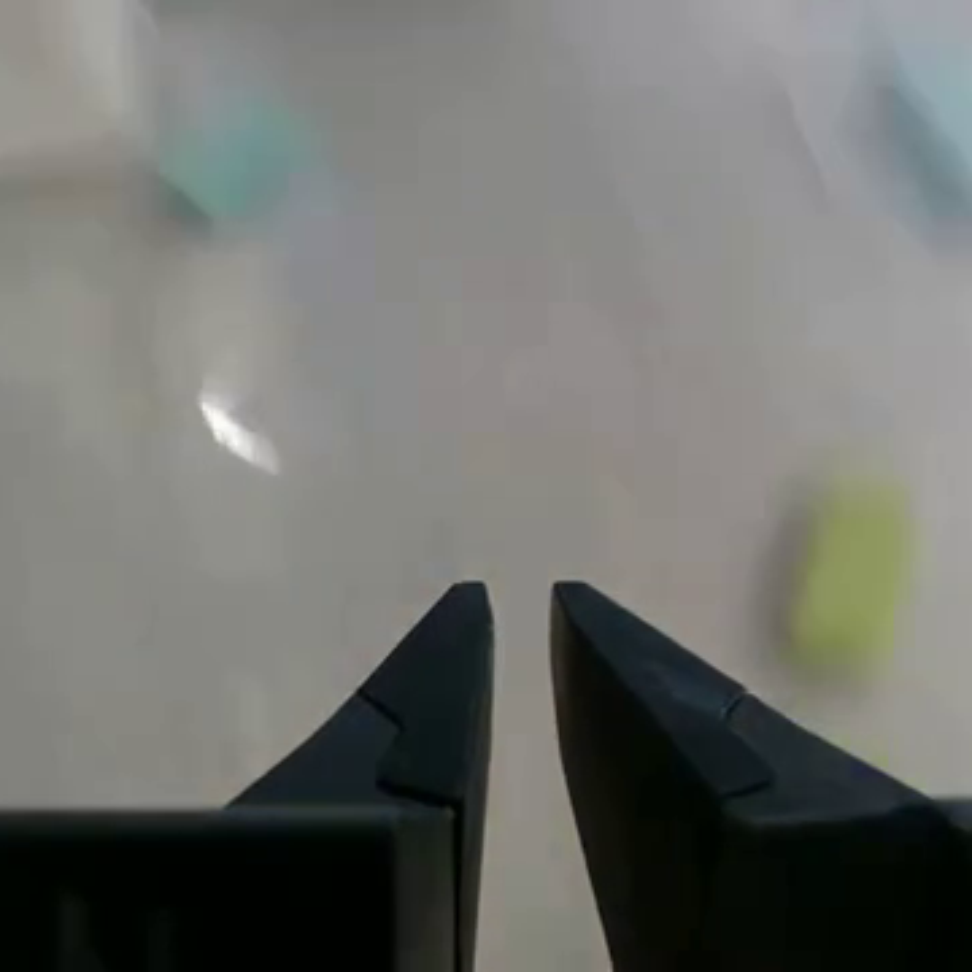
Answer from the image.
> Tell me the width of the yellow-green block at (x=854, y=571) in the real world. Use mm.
Roughly 33 mm.
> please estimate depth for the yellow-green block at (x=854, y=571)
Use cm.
Somewhere near 27.6 cm.
